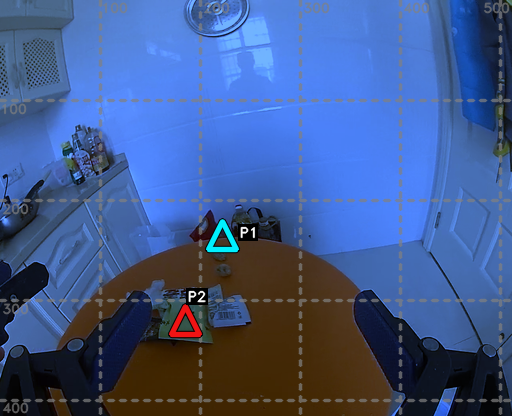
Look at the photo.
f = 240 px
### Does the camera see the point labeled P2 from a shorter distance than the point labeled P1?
yes

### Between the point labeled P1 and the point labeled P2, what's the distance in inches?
approximately 42.5 in

